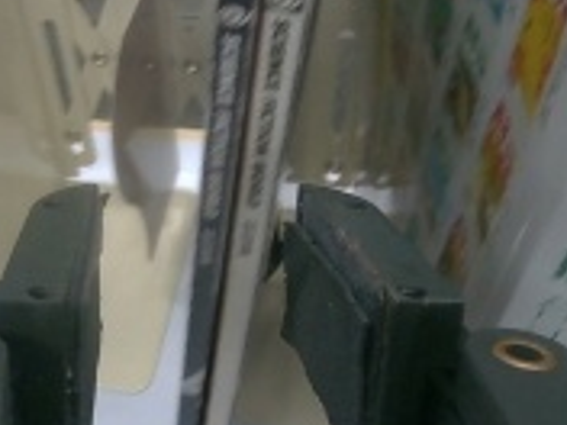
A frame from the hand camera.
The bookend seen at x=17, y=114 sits 34.6 centimetres from the camera.
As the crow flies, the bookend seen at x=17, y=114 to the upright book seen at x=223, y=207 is 23.9 centimetres.
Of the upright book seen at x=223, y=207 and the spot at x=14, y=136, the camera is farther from the spot at x=14, y=136.
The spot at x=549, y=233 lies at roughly 12.7 centimetres from the camera.
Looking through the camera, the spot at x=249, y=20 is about 11.7 centimetres away.
